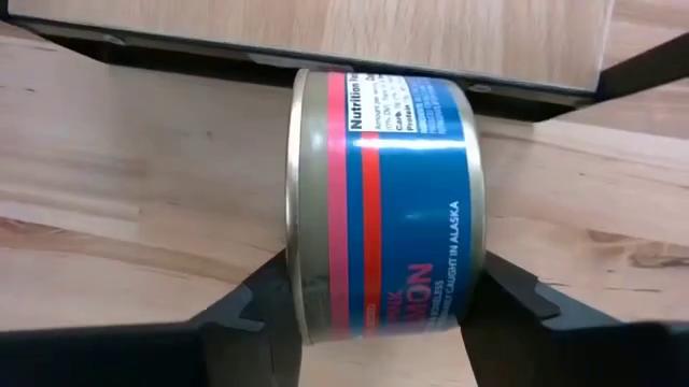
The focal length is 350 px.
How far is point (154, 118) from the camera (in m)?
0.163
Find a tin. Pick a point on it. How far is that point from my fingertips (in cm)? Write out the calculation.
Where the fingertips would meet: at (384, 254), depth ≈ 10.9 cm
Tin: at (382, 204), depth ≈ 7.5 cm
Forward = object depth - fingertip depth = 7.5 - 10.9 = -3.4 cm
Right of the fingertips ≈ -0.4 cm
Down from the fingertips ≈ -1.6 cm
Total distance = sqrt(forward^2 + right^2 + down^2) = sqrt((-3.4)^2 + (-0.4)^2 + (-1.6)^2) = 3.8 cm
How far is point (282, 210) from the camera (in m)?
0.161
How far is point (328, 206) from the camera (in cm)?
7.4
